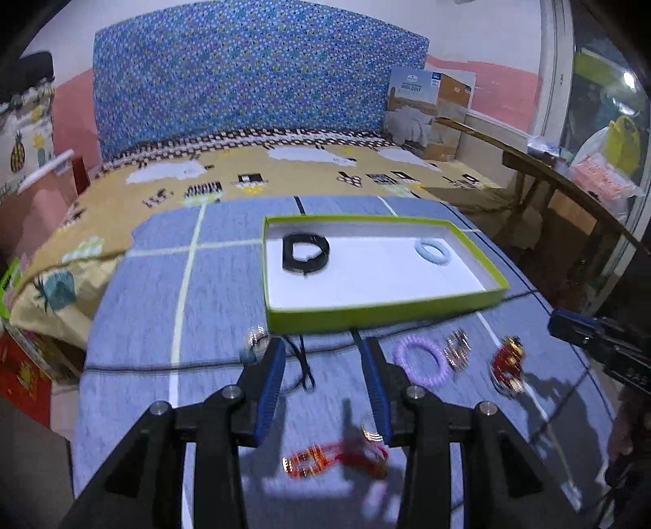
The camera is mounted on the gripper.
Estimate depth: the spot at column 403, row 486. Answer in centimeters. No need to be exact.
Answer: about 12 centimeters
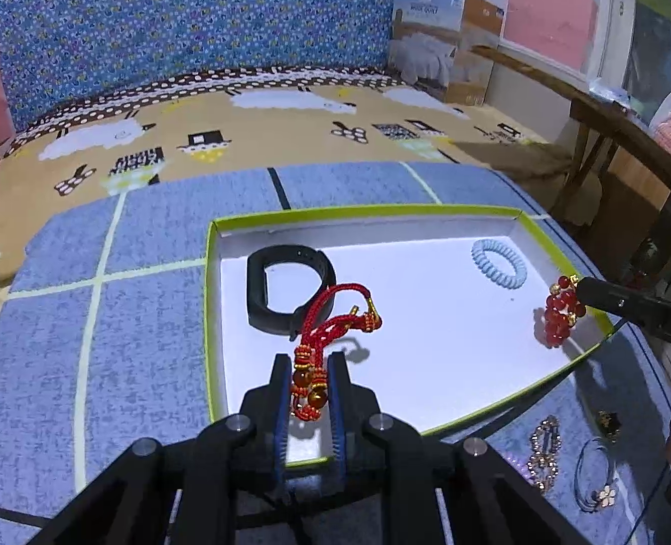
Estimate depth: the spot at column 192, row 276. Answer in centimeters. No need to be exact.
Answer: about 19 centimeters
